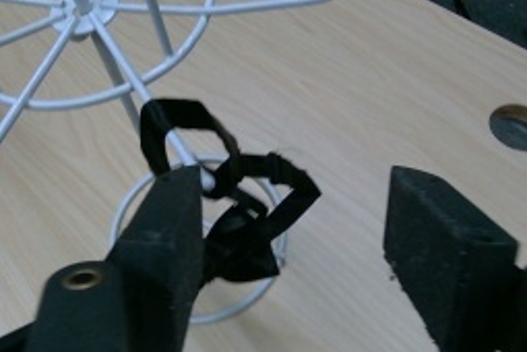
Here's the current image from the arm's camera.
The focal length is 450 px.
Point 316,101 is 0.0 inches above the table.
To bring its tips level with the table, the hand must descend 8.4 inches.
